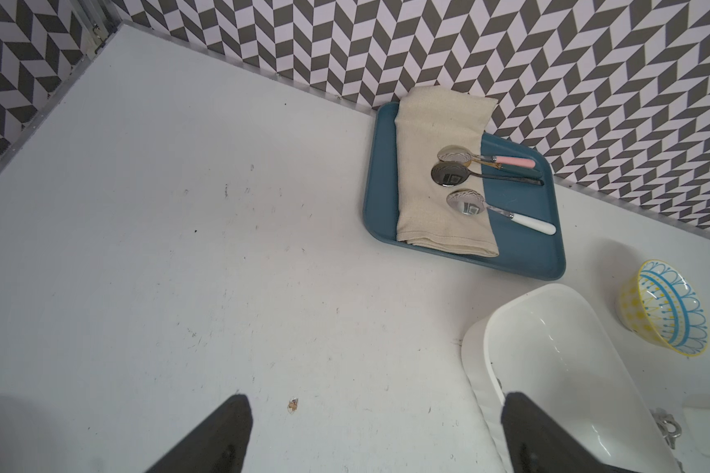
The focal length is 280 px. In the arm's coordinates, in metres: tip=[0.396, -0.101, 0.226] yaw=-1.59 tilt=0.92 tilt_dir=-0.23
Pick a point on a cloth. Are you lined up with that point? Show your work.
Cloth: at (442, 117)
Where the gripper would land if lowered vertically: (297, 375)
Gap right in the image: about 0.191 m
Gap up in the image: about 0.334 m
Image right, in the arm's axes = (cos(yaw), sin(yaw)) = (cos(-1.59), sin(-1.59)) = (-0.019, -1.000)
Image up, in the arm's axes = (-sin(yaw), cos(yaw)) = (1.000, -0.019)
Move = gap right * image right + gap up * image up = 0.191 * (-0.019, -1.000) + 0.334 * (1.000, -0.019) = (0.330, -0.197) m
New position = tip + move = (0.396, -0.101) + (0.330, -0.197) = (0.726, -0.298) m
Distance to move = sqrt(0.330^2 + (-0.197)^2) = 0.384 m
Lined up (within 0.02 m)? 0.384 >= 0.02, so no
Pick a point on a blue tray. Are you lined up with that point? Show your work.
Blue tray: at (530, 251)
Where the gripper would land if lowered vertically: (297, 375)
Gap right in the image: about 0.332 m
Gap up in the image: about 0.156 m
Image right, in the arm's axes = (cos(yaw), sin(yaw)) = (cos(-1.59), sin(-1.59)) = (-0.019, -1.000)
Image up, in the arm's axes = (-sin(yaw), cos(yaw)) = (1.000, -0.019)
Move = gap right * image right + gap up * image up = 0.332 * (-0.019, -1.000) + 0.156 * (1.000, -0.019) = (0.150, -0.335) m
New position = tip + move = (0.396, -0.101) + (0.150, -0.335) = (0.546, -0.436) m
Distance to move = sqrt(0.150^2 + (-0.335)^2) = 0.367 m
Lined up (within 0.02 m)? 0.367 >= 0.02, so no
